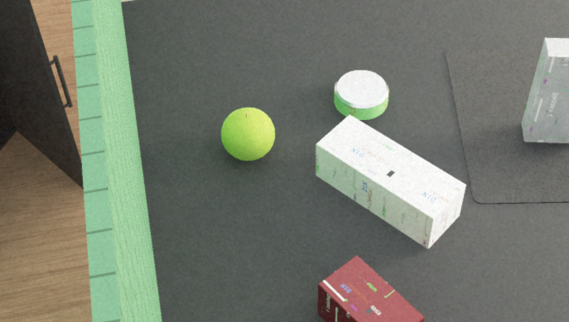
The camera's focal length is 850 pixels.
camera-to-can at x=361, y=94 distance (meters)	1.3
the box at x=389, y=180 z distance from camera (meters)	1.2
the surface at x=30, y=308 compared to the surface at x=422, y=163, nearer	surface at x=422, y=163
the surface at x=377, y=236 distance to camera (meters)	1.2
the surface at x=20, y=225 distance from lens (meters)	2.2
